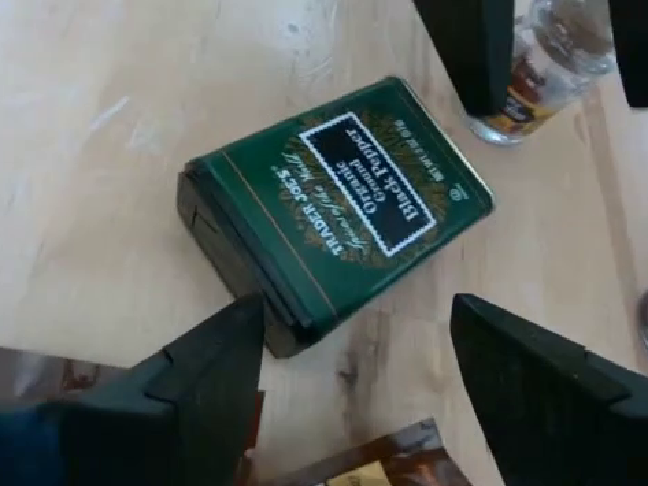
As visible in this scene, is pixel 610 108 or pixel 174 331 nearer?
pixel 174 331

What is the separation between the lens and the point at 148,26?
0.16 meters

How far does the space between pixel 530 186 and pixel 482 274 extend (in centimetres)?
5.6

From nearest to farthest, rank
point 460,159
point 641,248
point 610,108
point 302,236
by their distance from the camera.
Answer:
point 302,236
point 460,159
point 641,248
point 610,108

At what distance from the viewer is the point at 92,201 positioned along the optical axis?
0.13 metres

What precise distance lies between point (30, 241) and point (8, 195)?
0.051 feet

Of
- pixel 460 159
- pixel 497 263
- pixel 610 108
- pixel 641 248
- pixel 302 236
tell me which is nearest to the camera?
pixel 302 236

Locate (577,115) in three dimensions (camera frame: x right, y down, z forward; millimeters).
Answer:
(132, -67, 232)

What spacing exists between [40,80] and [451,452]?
17.6 centimetres

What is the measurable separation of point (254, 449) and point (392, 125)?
0.340ft

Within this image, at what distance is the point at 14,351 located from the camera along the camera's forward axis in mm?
111

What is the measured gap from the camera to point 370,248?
0.12 metres

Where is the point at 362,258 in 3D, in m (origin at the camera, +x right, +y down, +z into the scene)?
(0.010, 0.004, 0.118)

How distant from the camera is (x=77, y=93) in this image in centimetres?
14.2

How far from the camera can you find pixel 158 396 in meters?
0.06

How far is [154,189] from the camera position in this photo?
0.14 m

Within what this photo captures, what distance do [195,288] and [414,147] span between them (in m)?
0.08

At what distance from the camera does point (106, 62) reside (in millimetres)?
150

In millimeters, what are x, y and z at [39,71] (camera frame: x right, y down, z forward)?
(-91, -55, 140)

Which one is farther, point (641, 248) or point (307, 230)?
point (641, 248)

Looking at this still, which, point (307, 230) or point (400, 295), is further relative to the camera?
point (400, 295)

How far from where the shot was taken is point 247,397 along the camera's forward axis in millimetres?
89

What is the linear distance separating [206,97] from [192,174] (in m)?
0.06
